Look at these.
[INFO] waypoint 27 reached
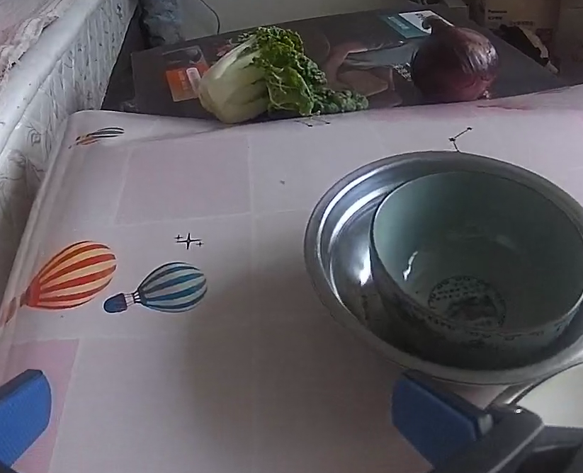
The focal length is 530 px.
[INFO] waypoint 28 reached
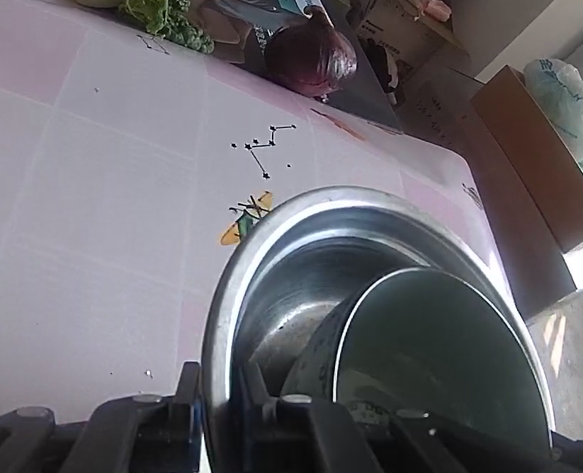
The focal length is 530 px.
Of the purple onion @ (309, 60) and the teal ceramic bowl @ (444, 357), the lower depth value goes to the teal ceramic bowl.
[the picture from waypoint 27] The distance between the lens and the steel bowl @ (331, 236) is 27.8 cm.
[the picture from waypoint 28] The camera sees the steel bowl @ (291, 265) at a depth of 17.8 cm.
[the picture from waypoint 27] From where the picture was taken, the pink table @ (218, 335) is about 28.6 cm away.
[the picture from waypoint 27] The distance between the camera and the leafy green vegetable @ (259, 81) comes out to 51.5 cm.
